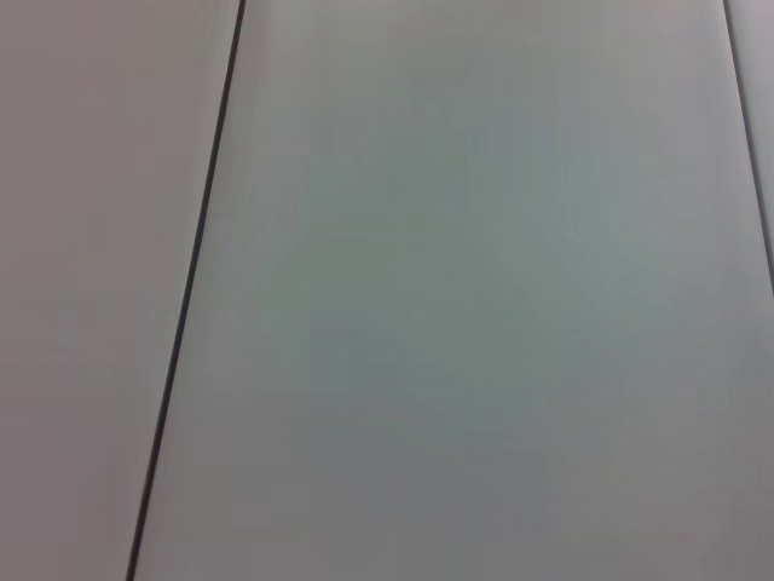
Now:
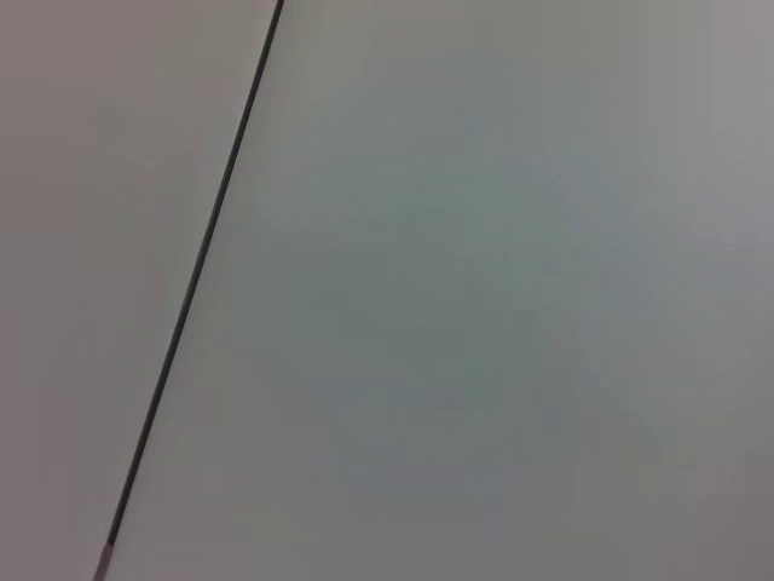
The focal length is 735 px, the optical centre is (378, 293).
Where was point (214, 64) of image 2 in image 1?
[149, 244]
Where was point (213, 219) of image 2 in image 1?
[164, 395]
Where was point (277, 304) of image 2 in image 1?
[239, 472]
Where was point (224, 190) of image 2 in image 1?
[172, 364]
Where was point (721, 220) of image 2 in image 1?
[655, 321]
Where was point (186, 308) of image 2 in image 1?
[147, 492]
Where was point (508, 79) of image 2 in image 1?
[433, 215]
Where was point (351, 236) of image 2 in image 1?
[305, 390]
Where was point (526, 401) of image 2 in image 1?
[503, 532]
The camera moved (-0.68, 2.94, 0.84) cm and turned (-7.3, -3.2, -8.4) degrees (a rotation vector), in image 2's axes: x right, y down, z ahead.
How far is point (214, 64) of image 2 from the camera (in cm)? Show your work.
Match in image 1: (149, 244)
Lens distortion: small
With the camera's turn undone = (149, 244) rotated by (7.3, 3.2, 8.4) degrees = (206, 120)
Shift in y = 120 - 64 = 56 px
Pixels from centre = 120 - 293 = -173 px
Depth = (focal length * move down - pixels from centre * move ahead) / shift = (735 * 2.94 - (-173) * 0.84) / 56 = (2160.9 - (-145.32)) / 56 = 2306.22 / 56 = 41.2 cm
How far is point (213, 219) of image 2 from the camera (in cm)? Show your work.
Match in image 1: (164, 395)
Lens distortion: small
With the camera's turn undone = (164, 395) rotated by (7.3, 3.2, 8.4) degrees = (204, 272)
Shift in y = 272 - 219 = 53 px
Pixels from centre = 272 - 293 = -21 px
Depth = (focal length * move down - pixels from centre * move ahead) / shift = (735 * 2.94 - (-21) * 0.84) / 53 = (2160.9 - (-17.64)) / 53 = 2178.54 / 53 = 41.1 cm
